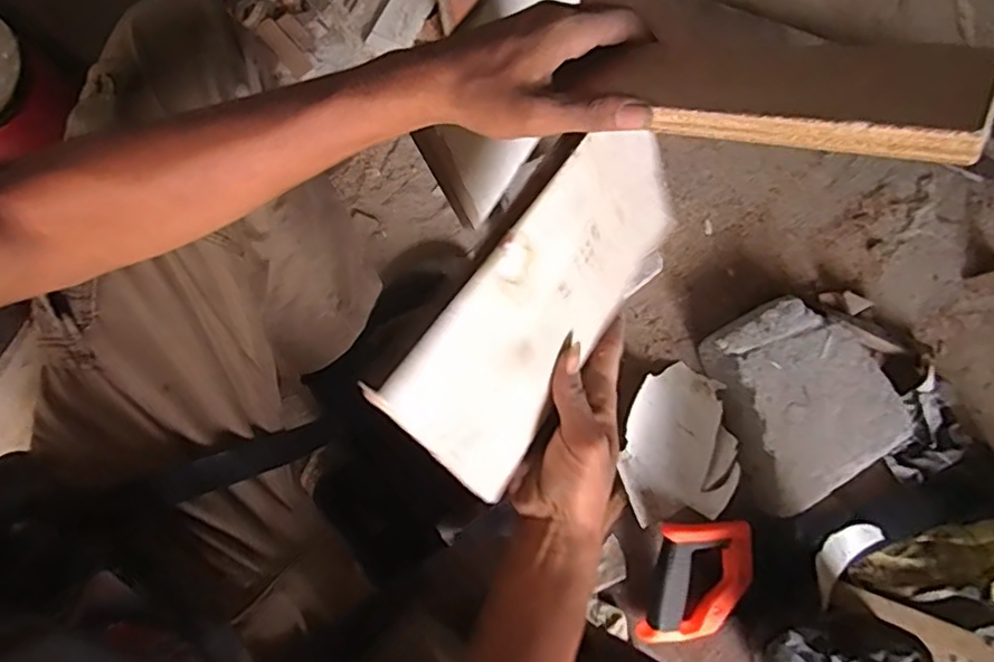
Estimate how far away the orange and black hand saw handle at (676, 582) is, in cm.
67.3
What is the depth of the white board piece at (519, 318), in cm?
39.1
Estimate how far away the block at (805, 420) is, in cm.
74.1
